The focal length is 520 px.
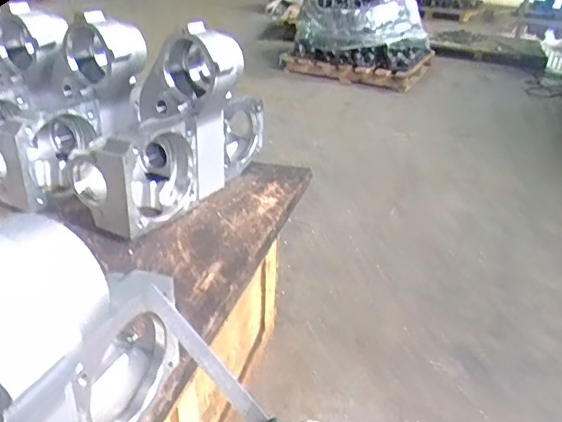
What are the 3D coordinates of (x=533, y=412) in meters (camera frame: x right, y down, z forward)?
(0.589, 0.469, 1.214)

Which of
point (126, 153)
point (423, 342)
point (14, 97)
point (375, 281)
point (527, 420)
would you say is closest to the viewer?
point (126, 153)

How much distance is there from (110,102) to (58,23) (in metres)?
0.21

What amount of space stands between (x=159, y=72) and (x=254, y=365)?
0.72 m

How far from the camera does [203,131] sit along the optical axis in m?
1.03

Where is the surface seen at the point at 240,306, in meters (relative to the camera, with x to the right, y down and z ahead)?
(-0.093, 0.217, 1.191)

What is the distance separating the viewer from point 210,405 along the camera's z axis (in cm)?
105.8

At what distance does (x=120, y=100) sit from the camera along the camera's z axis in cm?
106.2

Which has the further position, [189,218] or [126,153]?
[189,218]

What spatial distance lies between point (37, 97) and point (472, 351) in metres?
1.23

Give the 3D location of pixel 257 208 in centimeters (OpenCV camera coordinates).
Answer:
(-4.6, -0.5, 103.3)

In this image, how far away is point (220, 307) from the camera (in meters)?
0.78

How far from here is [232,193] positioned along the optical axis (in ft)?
3.55

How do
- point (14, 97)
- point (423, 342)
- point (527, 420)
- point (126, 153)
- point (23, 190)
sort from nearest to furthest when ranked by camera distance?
1. point (126, 153)
2. point (23, 190)
3. point (14, 97)
4. point (527, 420)
5. point (423, 342)

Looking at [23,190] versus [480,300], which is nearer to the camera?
[23,190]

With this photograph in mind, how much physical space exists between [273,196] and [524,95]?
6.732ft

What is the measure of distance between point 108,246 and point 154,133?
210 millimetres

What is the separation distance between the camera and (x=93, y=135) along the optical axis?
1.05 meters

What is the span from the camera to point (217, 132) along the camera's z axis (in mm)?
1045

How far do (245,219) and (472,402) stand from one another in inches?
29.00

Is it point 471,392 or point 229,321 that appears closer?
point 229,321

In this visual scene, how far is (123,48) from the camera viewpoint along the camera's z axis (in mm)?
1040

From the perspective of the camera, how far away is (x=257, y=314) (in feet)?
4.21
